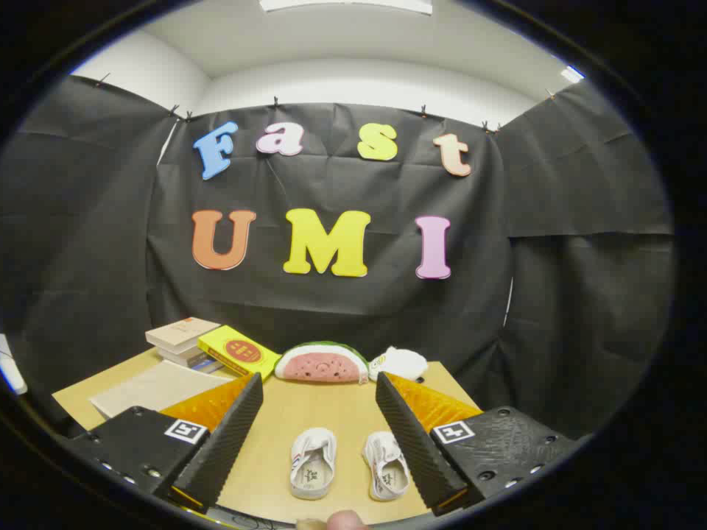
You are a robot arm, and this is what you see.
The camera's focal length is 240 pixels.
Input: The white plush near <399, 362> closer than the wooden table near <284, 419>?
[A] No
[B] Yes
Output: [A] No
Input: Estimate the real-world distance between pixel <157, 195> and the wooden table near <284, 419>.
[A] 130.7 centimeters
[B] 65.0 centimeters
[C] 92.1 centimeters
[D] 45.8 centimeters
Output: [A] 130.7 centimeters
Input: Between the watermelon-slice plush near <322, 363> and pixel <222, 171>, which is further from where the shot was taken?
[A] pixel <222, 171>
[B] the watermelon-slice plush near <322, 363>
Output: [A] pixel <222, 171>
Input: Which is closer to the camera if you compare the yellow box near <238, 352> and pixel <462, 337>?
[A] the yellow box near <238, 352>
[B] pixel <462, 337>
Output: [A] the yellow box near <238, 352>
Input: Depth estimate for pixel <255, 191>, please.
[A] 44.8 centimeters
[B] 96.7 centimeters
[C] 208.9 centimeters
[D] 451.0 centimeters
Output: [B] 96.7 centimeters
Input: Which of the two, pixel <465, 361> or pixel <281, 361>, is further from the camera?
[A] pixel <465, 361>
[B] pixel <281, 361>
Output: [A] pixel <465, 361>
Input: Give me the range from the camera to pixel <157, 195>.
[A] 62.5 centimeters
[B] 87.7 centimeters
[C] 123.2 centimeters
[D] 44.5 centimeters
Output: [B] 87.7 centimeters
